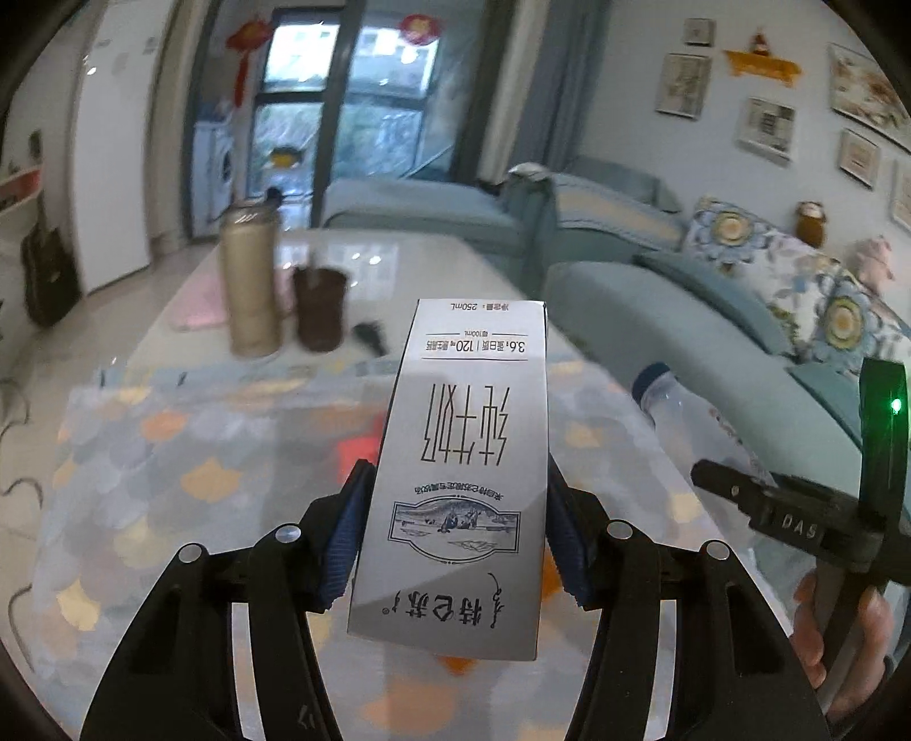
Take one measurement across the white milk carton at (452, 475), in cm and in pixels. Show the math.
Actual size ≈ 5.3 cm
Edges: (378, 470), (546, 483)
Size in the image = √((546 − 378)² + (483 − 470)²) = 169 px
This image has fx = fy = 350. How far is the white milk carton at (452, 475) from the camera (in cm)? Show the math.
Depth = focal length × actual size / size in the image = 350 × 5.3 / 169 = 11.0 cm
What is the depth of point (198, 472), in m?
0.236
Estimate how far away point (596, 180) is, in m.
1.699
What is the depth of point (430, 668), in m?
0.166
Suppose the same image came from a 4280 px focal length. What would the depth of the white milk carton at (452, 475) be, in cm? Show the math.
Depth = focal length × actual size / size in the image = 4280 × 5.3 / 169 = 134.2 cm
